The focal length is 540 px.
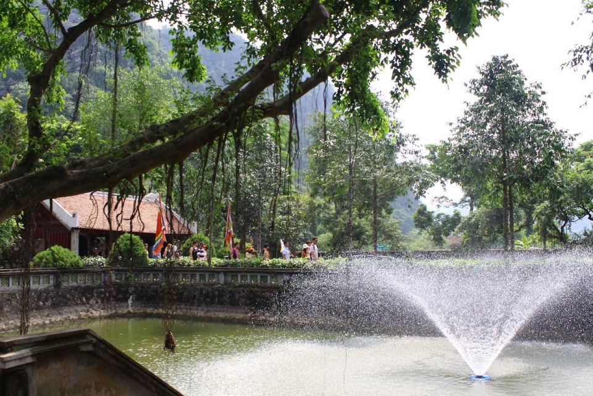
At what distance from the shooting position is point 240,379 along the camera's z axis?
939 centimetres

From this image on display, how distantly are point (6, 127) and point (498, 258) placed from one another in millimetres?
14461

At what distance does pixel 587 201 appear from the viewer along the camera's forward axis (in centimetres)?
2642

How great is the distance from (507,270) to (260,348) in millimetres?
6666

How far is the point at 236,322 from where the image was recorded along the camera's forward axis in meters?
16.5

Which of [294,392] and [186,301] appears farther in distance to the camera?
[186,301]

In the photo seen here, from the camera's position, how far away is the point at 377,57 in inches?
296

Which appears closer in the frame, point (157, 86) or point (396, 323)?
point (396, 323)

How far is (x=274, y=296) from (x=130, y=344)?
4656mm

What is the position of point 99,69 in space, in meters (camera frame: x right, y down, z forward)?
(-18.59, -12.07, 50.66)

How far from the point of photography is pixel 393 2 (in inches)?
275

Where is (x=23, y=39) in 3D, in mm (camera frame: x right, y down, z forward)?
(-4513, -2622, 8898)

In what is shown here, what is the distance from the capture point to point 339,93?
7.62 metres

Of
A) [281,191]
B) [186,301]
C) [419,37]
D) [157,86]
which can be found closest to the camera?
[419,37]

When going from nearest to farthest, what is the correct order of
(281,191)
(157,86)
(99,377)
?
(99,377)
(281,191)
(157,86)

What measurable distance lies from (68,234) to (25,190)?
22.0 meters

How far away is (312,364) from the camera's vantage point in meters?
10.5

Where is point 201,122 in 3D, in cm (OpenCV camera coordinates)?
(-91, -72, 515)

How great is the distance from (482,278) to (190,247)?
12.3 meters

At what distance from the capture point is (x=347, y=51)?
18.4 ft

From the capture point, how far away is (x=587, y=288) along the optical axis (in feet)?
41.7

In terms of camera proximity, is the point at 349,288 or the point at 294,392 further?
the point at 349,288

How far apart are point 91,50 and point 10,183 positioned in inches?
111
